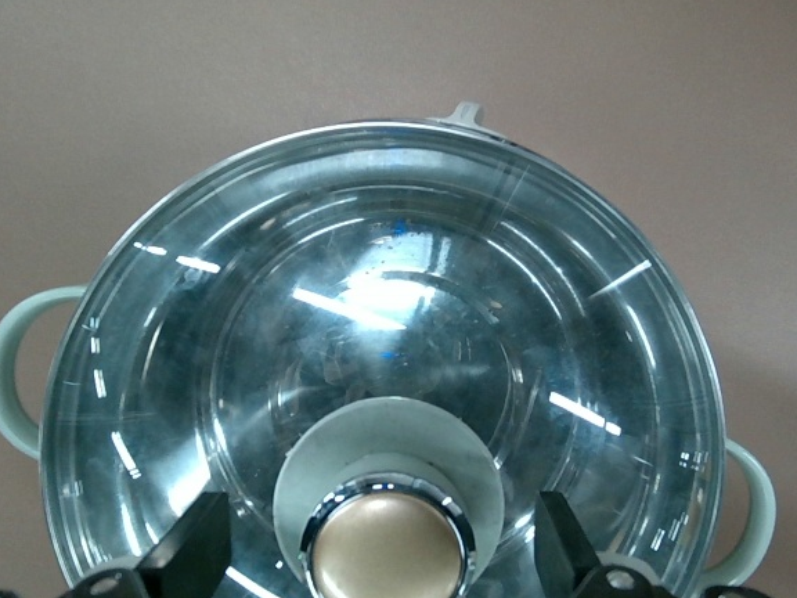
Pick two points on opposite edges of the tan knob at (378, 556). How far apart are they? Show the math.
True size: about 3.9 cm
Edges: (307, 556), (465, 556)
Size in the image = 465 - 307 = 158 px
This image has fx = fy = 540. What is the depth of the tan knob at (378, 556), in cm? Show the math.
Depth = focal length * true size / size in the image = 540 * 3.9 / 158 = 13.3 cm
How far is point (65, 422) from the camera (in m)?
0.180
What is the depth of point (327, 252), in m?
0.192
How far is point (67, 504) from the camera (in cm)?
18.0
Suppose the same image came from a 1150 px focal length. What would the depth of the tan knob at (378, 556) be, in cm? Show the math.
Depth = focal length * true size / size in the image = 1150 * 3.9 / 158 = 28.4 cm
